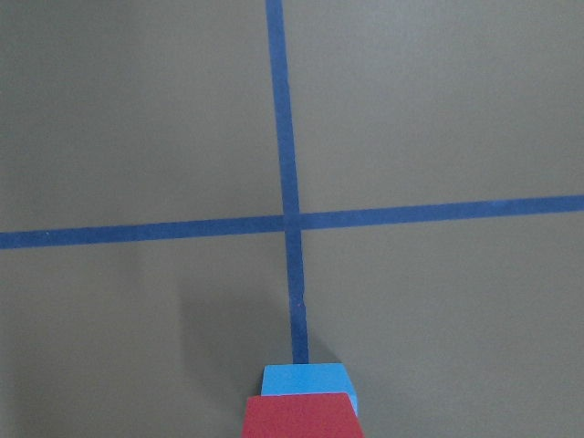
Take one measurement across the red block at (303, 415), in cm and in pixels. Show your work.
Physical size ≈ 4.1 cm
Edges: (245, 415), (355, 415)
Size in the image = 355 − 245 = 110 px
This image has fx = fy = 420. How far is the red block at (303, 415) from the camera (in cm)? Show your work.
Depth = focal length × physical size ÷ size in the image = 420 × 4.1 ÷ 110 = 15.7 cm
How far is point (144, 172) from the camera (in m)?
0.254
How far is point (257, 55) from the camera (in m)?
0.254
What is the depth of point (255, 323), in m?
0.256
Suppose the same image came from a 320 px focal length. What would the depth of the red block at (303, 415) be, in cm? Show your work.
Depth = focal length × physical size ÷ size in the image = 320 × 4.1 ÷ 110 = 11.9 cm
